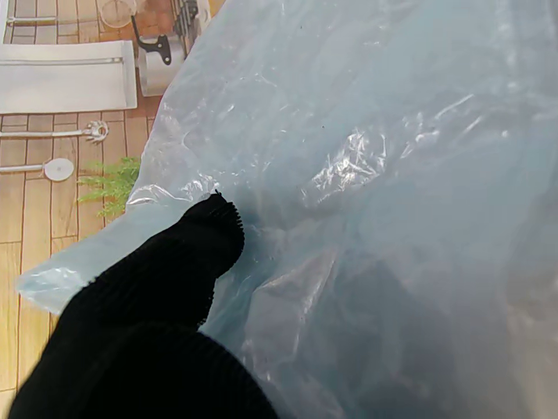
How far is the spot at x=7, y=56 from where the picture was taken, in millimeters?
approx. 416 millimetres
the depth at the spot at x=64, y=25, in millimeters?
approx. 450 millimetres
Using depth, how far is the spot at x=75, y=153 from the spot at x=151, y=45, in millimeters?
approx. 190 millimetres
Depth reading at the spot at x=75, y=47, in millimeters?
approx. 441 millimetres
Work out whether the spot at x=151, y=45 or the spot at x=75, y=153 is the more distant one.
the spot at x=151, y=45
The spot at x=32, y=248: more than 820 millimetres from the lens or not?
no
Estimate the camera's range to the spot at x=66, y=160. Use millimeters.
approx. 382 millimetres
